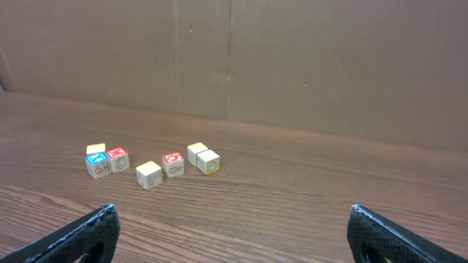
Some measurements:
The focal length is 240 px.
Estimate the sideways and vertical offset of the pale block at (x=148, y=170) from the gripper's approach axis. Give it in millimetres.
left 136 and down 147
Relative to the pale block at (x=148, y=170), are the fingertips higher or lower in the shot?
lower
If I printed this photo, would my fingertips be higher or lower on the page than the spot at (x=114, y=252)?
higher
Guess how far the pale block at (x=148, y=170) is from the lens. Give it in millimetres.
382
